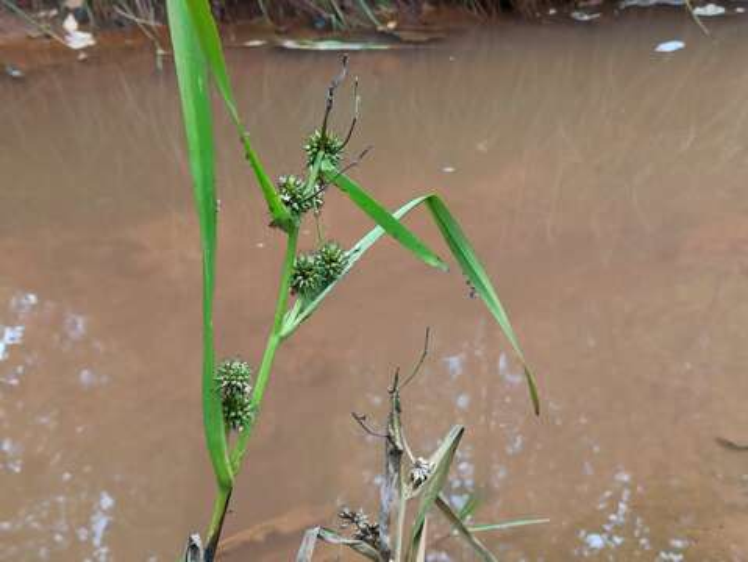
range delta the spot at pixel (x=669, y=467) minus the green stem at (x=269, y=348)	36.4 cm
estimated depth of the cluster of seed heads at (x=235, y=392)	80.7 cm
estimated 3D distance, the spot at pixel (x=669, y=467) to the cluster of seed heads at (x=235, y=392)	51.4 cm
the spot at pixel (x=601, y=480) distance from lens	116.5 cm
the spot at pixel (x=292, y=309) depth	83.2 cm
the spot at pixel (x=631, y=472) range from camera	117.3 cm
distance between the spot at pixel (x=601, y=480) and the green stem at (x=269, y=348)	45.7 cm
